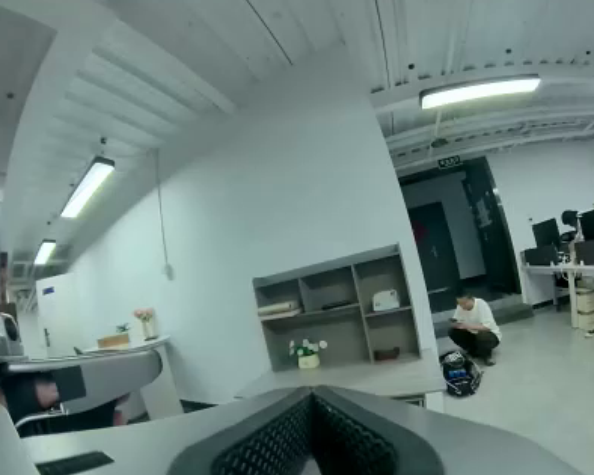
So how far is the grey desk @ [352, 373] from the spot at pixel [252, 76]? 2.14 meters
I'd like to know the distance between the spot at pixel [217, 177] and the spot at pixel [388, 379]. 1.71 meters
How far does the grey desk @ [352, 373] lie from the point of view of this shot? 0.98 meters
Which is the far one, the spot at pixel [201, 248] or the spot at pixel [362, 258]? the spot at pixel [201, 248]
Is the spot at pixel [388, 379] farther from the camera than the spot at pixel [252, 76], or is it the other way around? the spot at pixel [252, 76]
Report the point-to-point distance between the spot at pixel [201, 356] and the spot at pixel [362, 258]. 1.47 meters
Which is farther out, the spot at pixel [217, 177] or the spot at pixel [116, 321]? the spot at pixel [116, 321]
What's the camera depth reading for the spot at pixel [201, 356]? 1.60 meters
